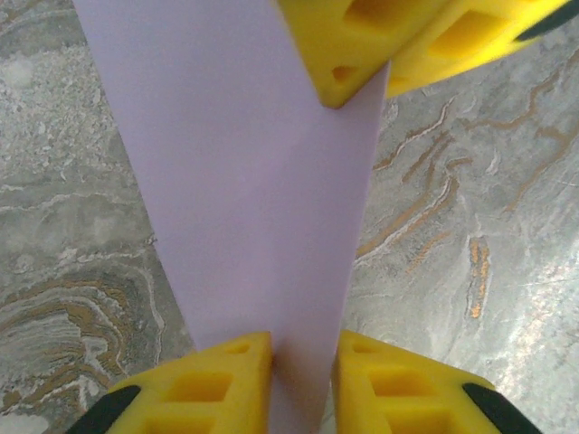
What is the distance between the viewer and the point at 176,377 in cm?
6.8

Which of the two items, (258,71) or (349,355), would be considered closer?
(349,355)

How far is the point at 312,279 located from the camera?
0.095 meters

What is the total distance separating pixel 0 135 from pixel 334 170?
125 mm

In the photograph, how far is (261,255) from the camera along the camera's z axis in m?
0.107

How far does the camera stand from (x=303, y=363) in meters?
0.095

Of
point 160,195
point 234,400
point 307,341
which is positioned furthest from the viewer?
point 160,195

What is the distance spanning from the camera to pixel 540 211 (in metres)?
0.107

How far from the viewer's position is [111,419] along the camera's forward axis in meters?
0.054

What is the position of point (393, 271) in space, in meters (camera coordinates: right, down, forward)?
(0.030, 0.016, 0.107)

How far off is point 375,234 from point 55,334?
106mm

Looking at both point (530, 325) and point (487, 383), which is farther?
point (530, 325)

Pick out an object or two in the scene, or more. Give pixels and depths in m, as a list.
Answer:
- strip (253,181): 0.110 m

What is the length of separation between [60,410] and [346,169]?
4.35 inches

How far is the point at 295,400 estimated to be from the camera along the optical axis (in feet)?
0.314

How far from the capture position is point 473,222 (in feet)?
0.355

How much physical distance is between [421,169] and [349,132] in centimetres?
4.2

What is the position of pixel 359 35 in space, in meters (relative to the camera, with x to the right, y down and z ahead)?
(0.009, -0.026, 0.050)
